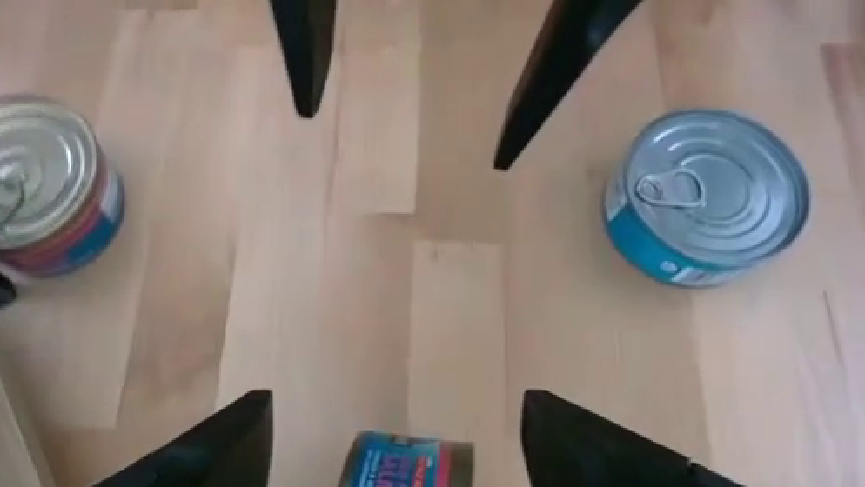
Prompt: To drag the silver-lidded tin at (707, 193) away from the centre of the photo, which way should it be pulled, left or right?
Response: right

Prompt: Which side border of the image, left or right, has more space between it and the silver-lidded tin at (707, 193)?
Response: left

